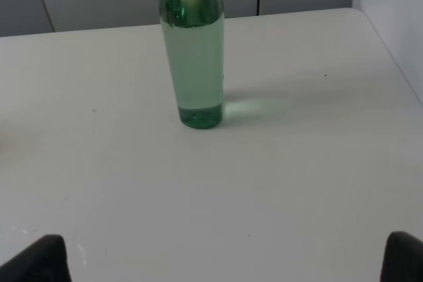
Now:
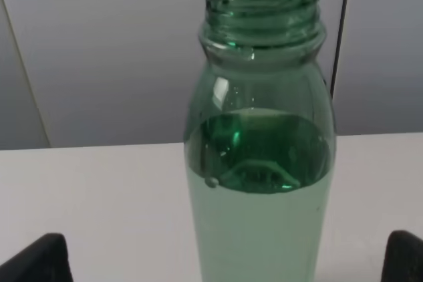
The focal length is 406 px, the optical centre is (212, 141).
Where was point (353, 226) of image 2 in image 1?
[260, 68]
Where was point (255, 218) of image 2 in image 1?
[193, 44]
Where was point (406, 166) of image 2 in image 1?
[299, 33]
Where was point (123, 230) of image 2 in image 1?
[124, 80]
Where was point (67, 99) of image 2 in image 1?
[64, 0]
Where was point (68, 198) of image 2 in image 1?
[84, 65]
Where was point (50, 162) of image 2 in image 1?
[65, 45]
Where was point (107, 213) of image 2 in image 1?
[112, 72]
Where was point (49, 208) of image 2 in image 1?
[73, 71]
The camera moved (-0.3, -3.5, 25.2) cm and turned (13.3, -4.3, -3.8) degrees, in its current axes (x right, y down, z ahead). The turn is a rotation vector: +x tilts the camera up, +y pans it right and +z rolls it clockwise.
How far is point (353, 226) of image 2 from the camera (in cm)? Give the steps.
In image 1: (260, 68)
Lens distortion: small
Without the rotation = (260, 68) rotated by (-13.3, 4.3, 3.8) degrees = (292, 167)
Disparity in x = 292 - 353 = -61 px
Pixels from centre = 292 - 212 = 80 px
Depth = (focal length · move right - pixels from centre · move ahead) / disparity = (406 · (-0.3) - 80 · 25.2) / (-61) = (-121.8 - 2016) / (-61) = -2137.8 / (-61) = 35.0 cm
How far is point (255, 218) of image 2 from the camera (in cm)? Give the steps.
In image 1: (193, 44)
Lens distortion: small
Without the rotation = (193, 44) rotated by (-13.3, 4.3, 3.8) degrees = (227, 140)
Disparity in y = 140 - 218 = -78 px
Pixels from centre = 140 - 141 = -1 px
Depth = (focal length · move down - pixels from centre · move ahead) / disparity = (406 · (-3.5) - (-1) · 25.2) / (-78) = (-1421 - (-25.2)) / (-78) = -1395.8 / (-78) = 17.9 cm
